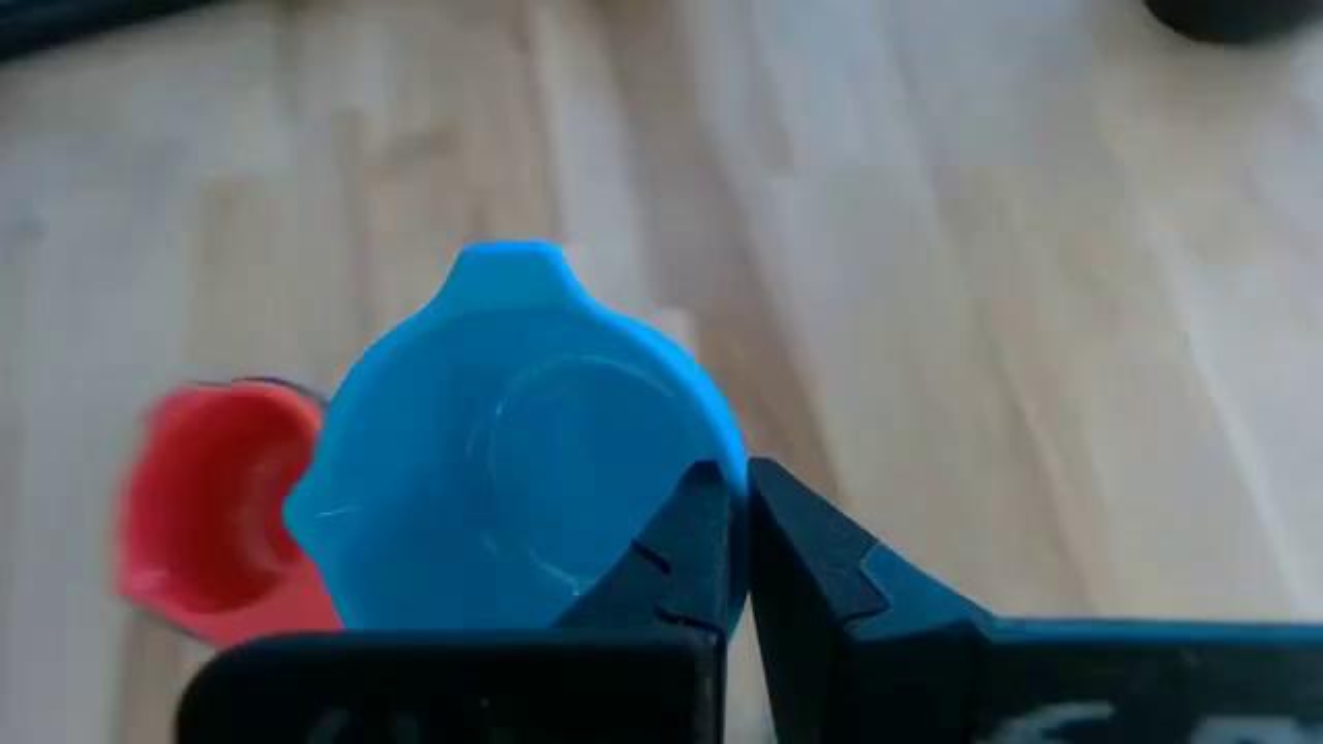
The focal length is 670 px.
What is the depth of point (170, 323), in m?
0.307
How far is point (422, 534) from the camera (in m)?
0.121
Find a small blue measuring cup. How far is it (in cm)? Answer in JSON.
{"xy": [526, 416], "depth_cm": 12.7}
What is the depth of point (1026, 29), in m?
0.282
